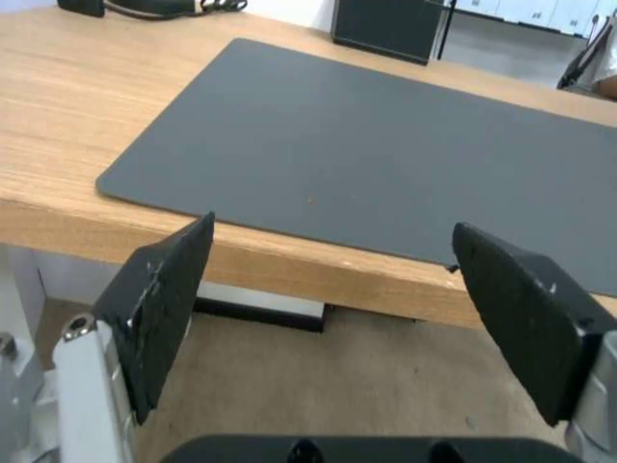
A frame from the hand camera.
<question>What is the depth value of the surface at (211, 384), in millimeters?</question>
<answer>approximately 958 mm</answer>
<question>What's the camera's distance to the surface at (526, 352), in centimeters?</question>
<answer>approximately 9.0 cm</answer>
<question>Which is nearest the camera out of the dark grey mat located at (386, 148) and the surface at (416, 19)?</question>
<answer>the dark grey mat located at (386, 148)</answer>
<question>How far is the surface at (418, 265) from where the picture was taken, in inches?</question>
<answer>approximately 8.2 in</answer>
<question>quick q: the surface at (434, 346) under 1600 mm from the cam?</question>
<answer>yes</answer>
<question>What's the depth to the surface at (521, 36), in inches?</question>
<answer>approximately 104.4 in</answer>
